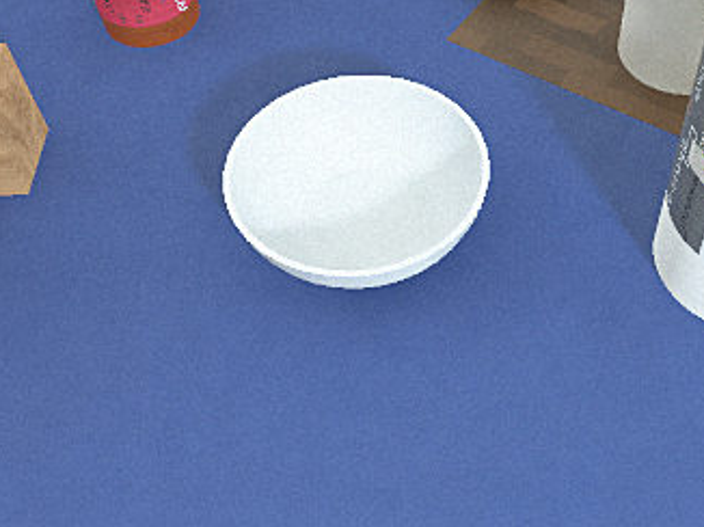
> distance camera pixel (78, 350)
About 46.4 cm.
> Compute the depth of pixel (687, 307) in camera coordinates.
Pixel (687, 307) sits about 44.3 cm away.
> Estimate the camera's range to pixel (454, 50).
Depth: 56.0 cm.
> what is distance of pixel (9, 111) to the camera
Its depth is about 50.3 cm.
> Length of the straight line joining pixel (78, 350) and pixel (281, 230)?
That's roughly 10.8 cm.
